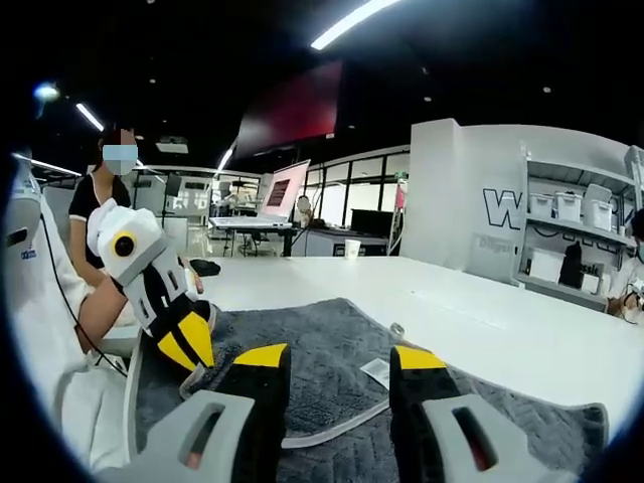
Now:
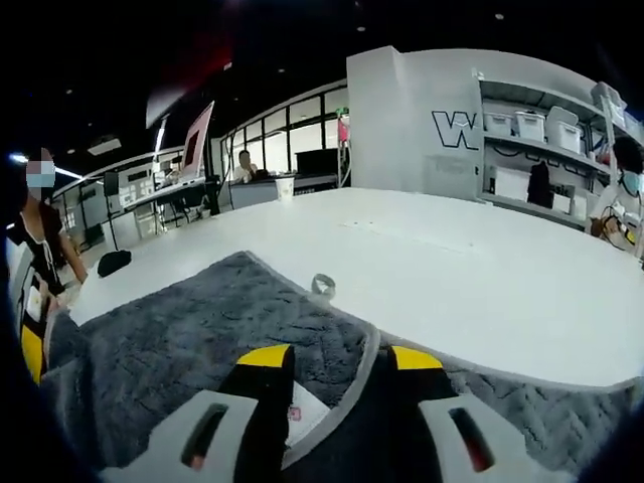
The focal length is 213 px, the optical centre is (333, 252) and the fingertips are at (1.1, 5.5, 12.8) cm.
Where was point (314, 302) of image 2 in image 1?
[396, 337]
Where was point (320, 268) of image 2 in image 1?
[394, 320]
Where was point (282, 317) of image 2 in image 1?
[379, 342]
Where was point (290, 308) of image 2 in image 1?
[383, 338]
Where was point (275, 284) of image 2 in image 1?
[370, 324]
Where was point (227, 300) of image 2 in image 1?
[340, 327]
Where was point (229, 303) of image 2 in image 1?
[343, 329]
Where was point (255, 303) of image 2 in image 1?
[360, 332]
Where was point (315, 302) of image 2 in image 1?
[396, 338]
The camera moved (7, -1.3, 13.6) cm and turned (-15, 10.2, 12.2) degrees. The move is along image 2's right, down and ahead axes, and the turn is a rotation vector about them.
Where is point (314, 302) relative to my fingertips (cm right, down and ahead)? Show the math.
Match in image 1: (396, 337)
Lens distortion: too large to triangulate
Estimated depth ≈ 17.7 cm
Right of the camera ≈ -1.7 cm
Down from the camera ≈ 4.3 cm
Offset = (right, down, depth) − fingertips = (-1.7, 4.3, 17.7) − (1.1, 5.5, 12.8) = (-2.8, -1.2, 4.9) cm
Would the fingertips close on that exact spot? no
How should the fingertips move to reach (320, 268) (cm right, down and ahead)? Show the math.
Match in image 1: (394, 320)
Lens distortion: too large to triangulate
Estimated depth ≈ 25.4 cm
Right of the camera = (x − centre x) × depth ÷ focal length = (320 − 333) × 25.4 ÷ 213 = -1.6 cm
Down from the camera = (y − centre y) × depth ÷ focal length = (268 − 252) × 25.4 ÷ 213 = 1.9 cm
Offset = (right, down, depth) − fingertips = (-1.6, 1.9, 25.4) − (1.1, 5.5, 12.8) = (-2.7, -3.6, 12.6) cm
Would the fingertips close on that exact spot? no
